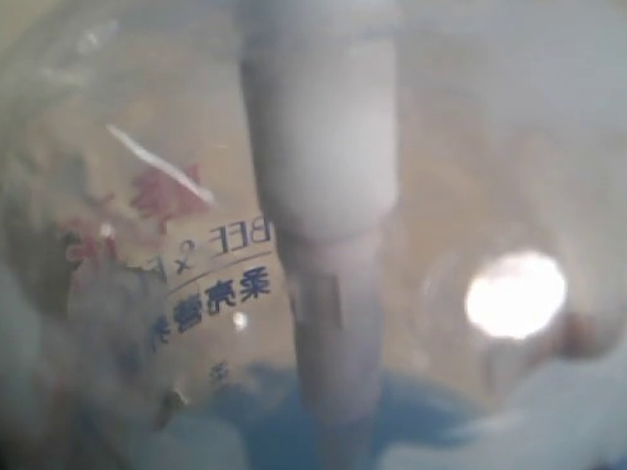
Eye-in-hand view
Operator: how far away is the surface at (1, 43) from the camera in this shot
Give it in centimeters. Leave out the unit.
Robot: 32.4
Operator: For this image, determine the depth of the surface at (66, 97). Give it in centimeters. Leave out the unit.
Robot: 28.9
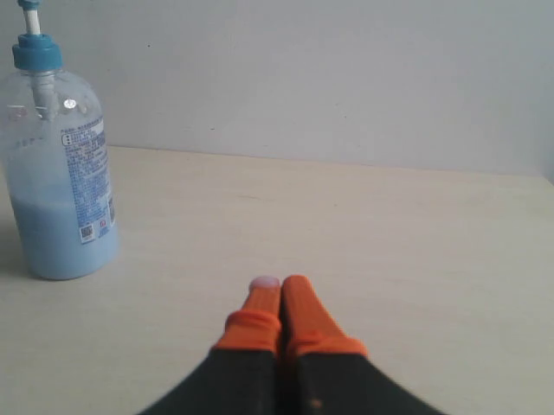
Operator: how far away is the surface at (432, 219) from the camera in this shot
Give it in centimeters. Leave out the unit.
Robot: 52.9
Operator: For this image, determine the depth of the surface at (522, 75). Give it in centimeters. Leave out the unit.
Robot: 58.5
